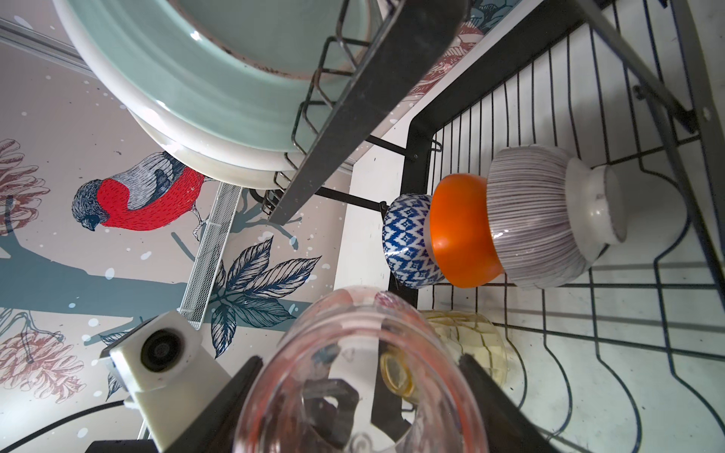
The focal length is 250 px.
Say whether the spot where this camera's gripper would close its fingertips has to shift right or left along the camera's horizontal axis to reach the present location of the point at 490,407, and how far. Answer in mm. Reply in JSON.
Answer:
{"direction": "right", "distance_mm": 36}

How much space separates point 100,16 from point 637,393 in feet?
1.221

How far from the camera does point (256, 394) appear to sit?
74 mm

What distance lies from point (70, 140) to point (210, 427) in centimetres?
89.4

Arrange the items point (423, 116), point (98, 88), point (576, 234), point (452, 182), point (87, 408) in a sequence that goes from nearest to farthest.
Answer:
point (576, 234), point (452, 182), point (423, 116), point (87, 408), point (98, 88)

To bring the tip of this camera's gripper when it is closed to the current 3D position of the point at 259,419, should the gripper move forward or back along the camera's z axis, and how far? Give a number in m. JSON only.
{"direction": "back", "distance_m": 0.024}

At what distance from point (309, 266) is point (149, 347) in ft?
2.207

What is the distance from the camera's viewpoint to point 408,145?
16.19 inches

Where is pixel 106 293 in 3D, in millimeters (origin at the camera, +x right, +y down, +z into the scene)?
(-599, 155, 593)

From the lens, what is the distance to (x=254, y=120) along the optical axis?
0.141 meters

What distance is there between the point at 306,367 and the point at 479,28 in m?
0.549

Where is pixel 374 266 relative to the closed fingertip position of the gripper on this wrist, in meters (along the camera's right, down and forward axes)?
(0.030, 0.041, 0.473)

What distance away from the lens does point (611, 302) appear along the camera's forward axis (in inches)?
7.74

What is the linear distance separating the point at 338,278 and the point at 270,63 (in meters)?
0.652

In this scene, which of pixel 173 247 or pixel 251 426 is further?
pixel 173 247

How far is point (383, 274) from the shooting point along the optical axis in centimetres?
52.5

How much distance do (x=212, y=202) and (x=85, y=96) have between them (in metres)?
0.375

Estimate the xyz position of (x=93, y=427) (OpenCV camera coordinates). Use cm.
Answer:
(-59.0, 42.2, 55.6)

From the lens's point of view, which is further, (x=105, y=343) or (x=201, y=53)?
(x=105, y=343)

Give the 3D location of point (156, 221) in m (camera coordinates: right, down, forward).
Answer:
(-0.532, -0.004, 0.654)

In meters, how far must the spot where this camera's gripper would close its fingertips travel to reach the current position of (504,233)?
0.135

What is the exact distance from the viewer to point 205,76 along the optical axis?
127mm

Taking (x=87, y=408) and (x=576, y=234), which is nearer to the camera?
(x=576, y=234)

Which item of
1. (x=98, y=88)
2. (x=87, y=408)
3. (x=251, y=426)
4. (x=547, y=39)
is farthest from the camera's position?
(x=98, y=88)

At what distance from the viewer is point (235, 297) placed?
710 millimetres

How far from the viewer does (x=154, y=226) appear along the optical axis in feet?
2.134

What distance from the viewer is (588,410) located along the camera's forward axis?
0.635 feet
